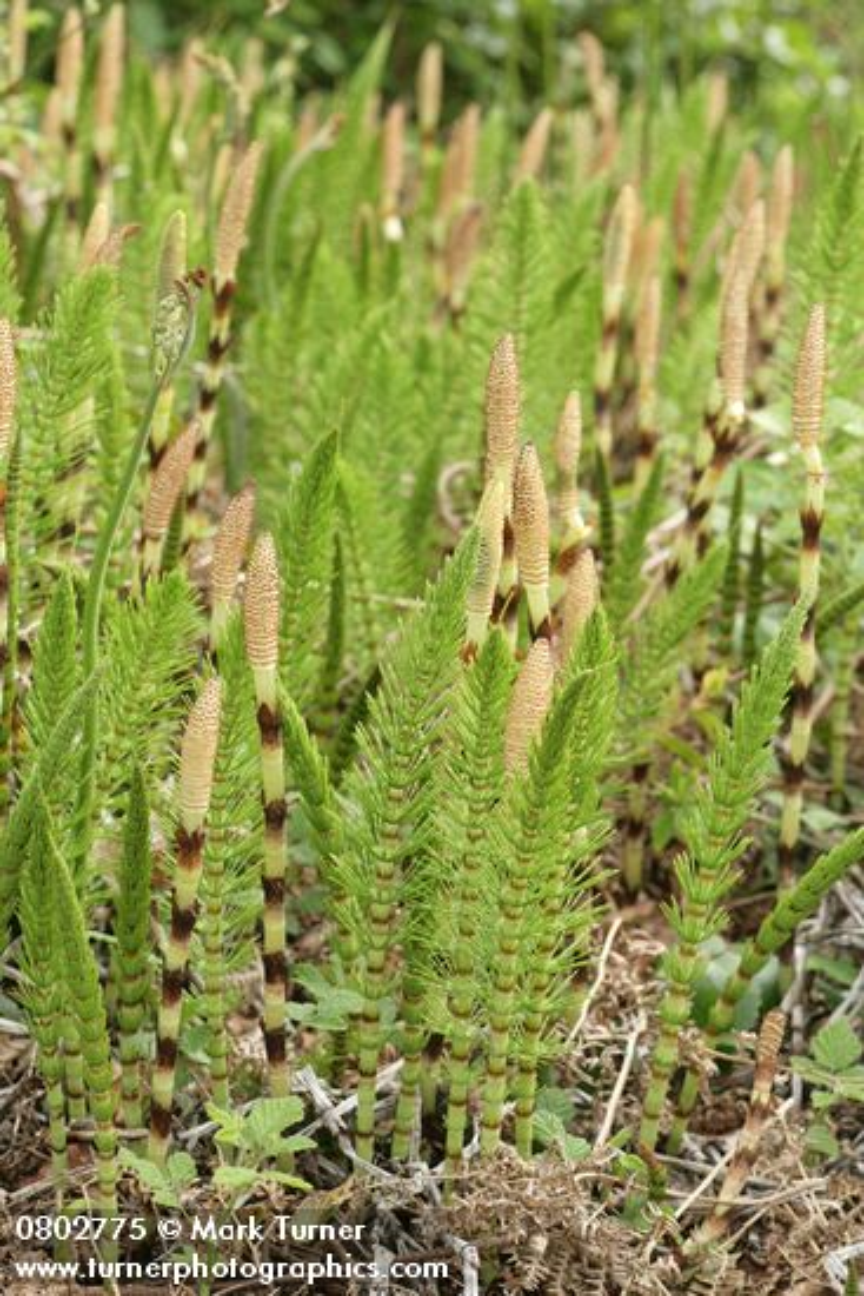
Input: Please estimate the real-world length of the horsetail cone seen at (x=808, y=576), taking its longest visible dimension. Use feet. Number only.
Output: 1.1
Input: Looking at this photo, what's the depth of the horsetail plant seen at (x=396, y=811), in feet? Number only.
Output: 4.6
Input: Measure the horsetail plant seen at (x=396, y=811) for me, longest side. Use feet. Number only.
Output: 1.1
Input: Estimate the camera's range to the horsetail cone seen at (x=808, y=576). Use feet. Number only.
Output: 5.1
